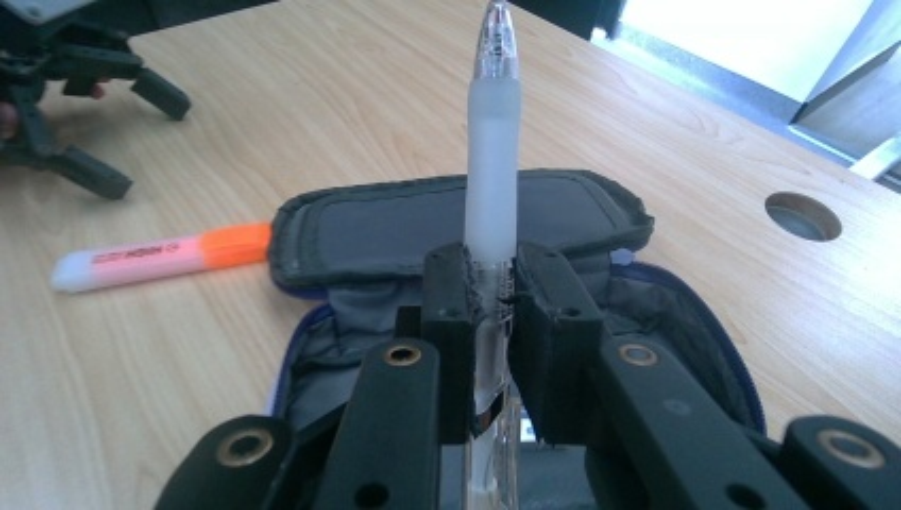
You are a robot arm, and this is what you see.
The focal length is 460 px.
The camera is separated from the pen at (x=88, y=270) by 261mm.
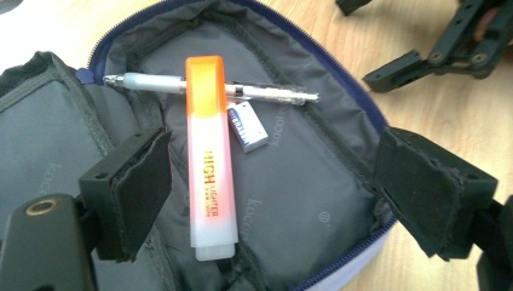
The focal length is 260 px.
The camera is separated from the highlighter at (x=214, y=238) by 141mm.
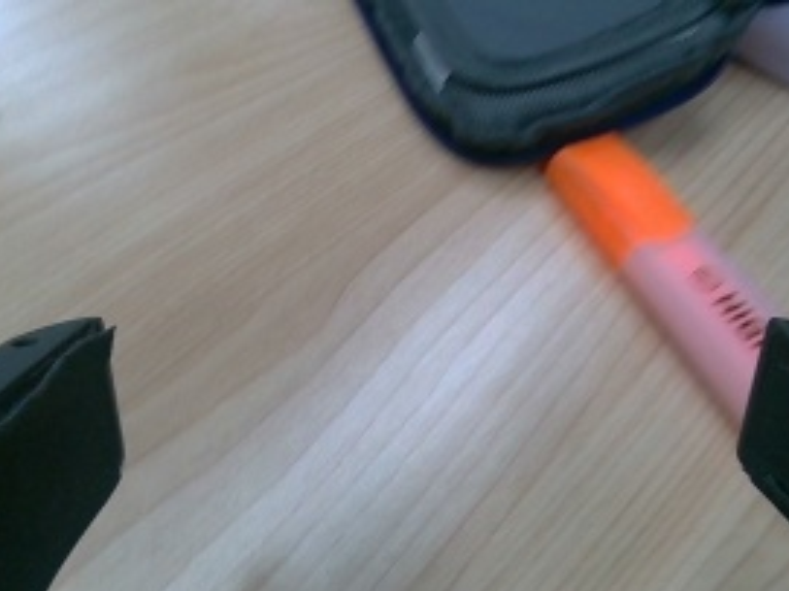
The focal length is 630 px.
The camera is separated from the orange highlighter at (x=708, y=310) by 156mm.
